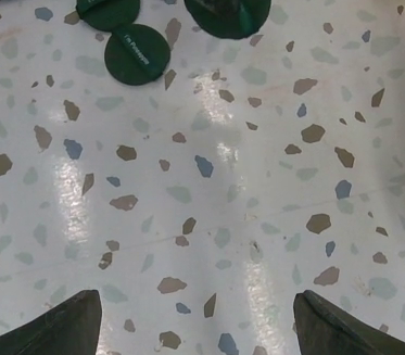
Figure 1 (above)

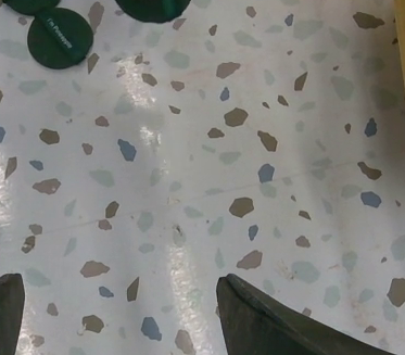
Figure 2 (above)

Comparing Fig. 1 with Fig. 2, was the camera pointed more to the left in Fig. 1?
Yes.

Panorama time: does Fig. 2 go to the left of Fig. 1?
No.

